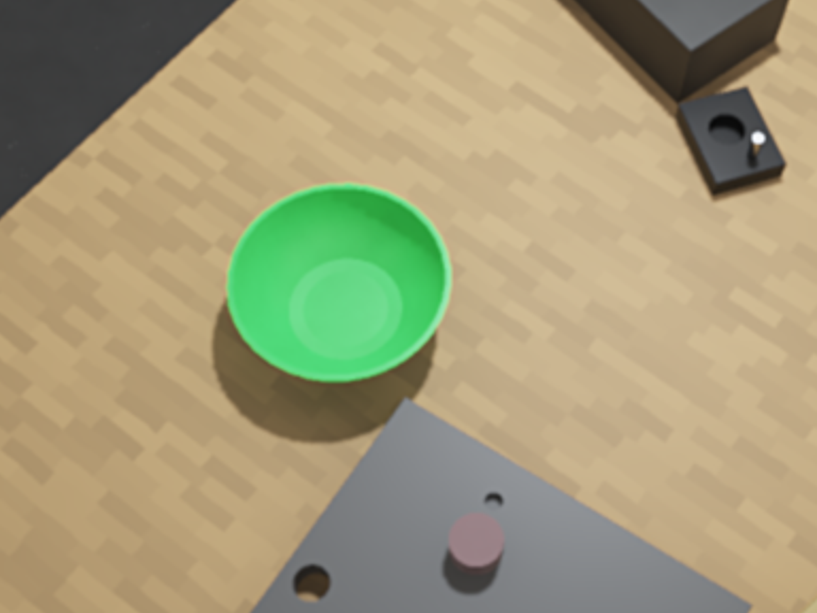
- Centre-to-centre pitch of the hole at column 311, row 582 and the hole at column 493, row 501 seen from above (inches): 4
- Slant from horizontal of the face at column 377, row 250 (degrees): 42
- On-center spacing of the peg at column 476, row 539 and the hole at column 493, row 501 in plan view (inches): 1
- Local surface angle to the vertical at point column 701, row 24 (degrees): 90
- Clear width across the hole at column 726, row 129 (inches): 1
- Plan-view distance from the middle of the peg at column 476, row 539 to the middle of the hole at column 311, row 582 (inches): 3
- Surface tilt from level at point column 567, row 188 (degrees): 0
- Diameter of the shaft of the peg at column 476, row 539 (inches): 1
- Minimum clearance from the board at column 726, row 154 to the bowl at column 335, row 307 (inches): 7
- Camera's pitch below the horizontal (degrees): 63
